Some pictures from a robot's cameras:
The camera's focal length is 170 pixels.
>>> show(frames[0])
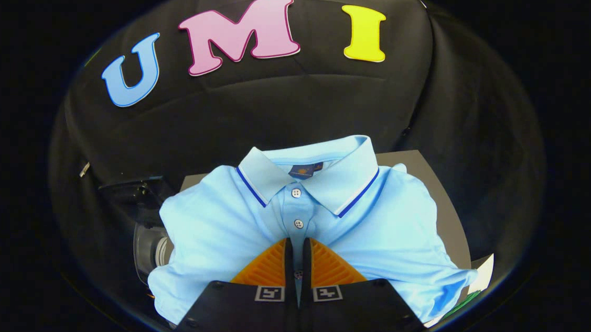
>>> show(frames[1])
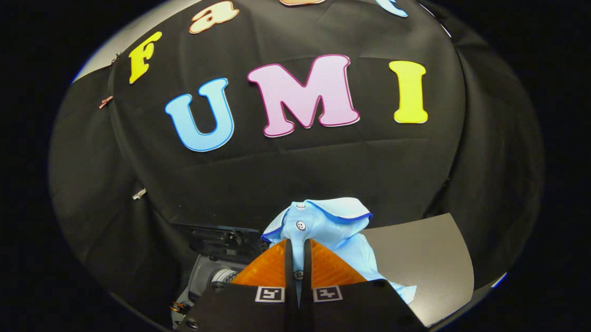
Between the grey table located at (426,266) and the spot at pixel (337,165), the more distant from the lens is the spot at pixel (337,165).
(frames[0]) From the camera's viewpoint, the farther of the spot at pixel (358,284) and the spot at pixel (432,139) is the spot at pixel (432,139).
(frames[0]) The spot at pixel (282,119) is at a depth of sixty centimetres.
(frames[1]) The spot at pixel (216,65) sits forty-nine centimetres from the camera.
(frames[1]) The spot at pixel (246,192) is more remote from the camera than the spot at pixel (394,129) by eighteen centimetres.
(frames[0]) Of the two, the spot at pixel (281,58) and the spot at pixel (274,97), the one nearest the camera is the spot at pixel (281,58).
